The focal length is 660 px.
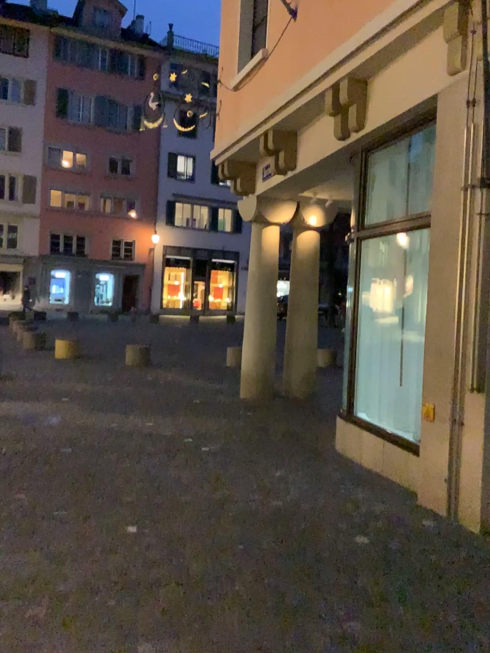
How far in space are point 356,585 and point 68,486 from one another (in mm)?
2310

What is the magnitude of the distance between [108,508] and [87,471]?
2.95ft

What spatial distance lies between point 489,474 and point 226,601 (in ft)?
6.22

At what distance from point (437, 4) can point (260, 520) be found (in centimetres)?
352

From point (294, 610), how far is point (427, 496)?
1752 mm

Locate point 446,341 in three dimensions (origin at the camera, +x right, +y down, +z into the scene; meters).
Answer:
(1.30, 0.10, 4.22)

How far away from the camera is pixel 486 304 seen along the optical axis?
13.1 ft

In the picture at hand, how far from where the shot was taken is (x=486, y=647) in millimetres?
2630

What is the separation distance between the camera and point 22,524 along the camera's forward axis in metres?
3.92

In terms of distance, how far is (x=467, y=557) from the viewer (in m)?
3.51

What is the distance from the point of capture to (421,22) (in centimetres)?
445

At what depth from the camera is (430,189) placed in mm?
4453

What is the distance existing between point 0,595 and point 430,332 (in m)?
2.89

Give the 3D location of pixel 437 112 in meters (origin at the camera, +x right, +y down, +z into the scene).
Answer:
(1.30, -1.45, 4.36)

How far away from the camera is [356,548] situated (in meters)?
3.61

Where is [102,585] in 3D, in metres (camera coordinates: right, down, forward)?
(-0.65, 1.19, 3.11)

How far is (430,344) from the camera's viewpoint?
170 inches

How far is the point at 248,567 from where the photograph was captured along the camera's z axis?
131 inches
